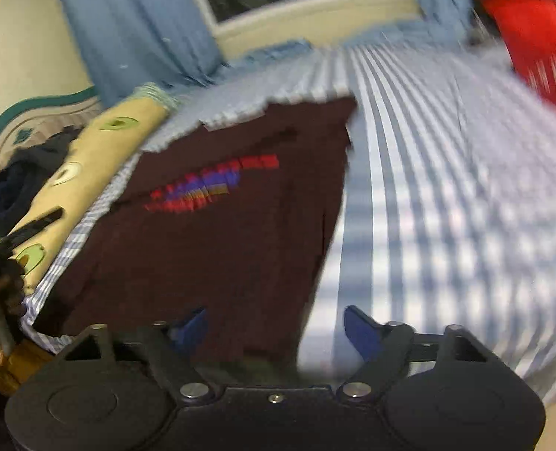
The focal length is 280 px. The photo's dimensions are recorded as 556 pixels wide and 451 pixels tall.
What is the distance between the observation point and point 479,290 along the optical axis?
0.20 m

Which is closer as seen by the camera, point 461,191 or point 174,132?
point 461,191

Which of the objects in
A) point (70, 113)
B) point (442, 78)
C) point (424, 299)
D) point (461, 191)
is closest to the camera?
point (424, 299)

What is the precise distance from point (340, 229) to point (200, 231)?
192 mm

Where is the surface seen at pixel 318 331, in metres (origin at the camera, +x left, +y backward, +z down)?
(-0.037, -0.231, 0.095)

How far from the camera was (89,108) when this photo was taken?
1.40 m

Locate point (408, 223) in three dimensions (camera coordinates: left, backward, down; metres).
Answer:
(-0.147, -0.286, -0.004)

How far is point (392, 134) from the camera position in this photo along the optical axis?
0.43 metres

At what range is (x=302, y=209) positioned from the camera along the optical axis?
1.110 feet

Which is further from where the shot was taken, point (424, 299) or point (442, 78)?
point (442, 78)

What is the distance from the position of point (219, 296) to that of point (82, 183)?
2.290 feet

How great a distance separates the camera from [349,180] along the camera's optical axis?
1.221 ft

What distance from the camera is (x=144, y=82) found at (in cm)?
147.7

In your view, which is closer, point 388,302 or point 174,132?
point 388,302

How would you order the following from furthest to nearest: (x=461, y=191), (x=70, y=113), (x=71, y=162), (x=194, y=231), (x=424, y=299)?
1. (x=70, y=113)
2. (x=71, y=162)
3. (x=194, y=231)
4. (x=461, y=191)
5. (x=424, y=299)

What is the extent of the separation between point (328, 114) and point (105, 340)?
55.9 cm

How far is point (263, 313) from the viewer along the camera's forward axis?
0.795 ft

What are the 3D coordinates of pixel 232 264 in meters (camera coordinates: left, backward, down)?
(0.052, -0.307, 0.044)

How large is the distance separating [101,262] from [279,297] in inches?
13.36

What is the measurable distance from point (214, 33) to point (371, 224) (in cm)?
157.4

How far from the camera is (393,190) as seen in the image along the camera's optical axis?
33.0 cm

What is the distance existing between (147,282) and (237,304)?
14.8cm

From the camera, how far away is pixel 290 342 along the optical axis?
23.0cm
